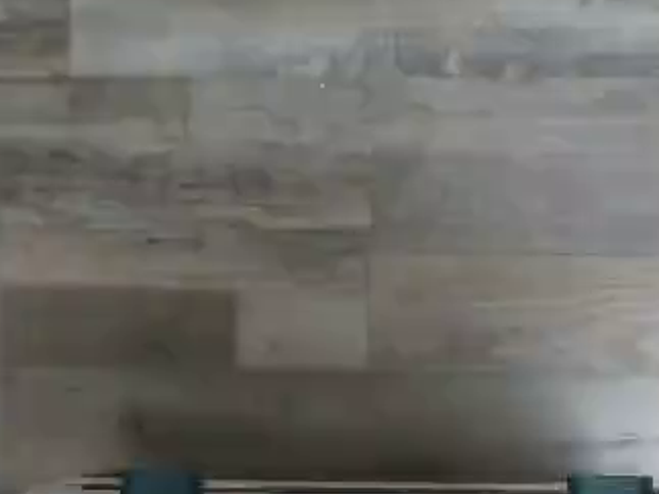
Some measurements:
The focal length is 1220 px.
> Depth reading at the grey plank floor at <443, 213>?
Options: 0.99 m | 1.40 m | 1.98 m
0.99 m
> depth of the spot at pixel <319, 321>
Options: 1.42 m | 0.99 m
0.99 m
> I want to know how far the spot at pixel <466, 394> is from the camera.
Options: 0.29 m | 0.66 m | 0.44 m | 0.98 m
0.98 m
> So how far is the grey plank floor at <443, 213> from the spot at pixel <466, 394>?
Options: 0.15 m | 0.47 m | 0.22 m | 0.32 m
0.15 m
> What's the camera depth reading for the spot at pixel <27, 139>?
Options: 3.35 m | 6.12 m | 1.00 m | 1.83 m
1.00 m
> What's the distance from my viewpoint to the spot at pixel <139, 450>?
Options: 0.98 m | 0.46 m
0.98 m
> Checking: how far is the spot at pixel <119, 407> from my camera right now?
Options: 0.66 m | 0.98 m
0.98 m
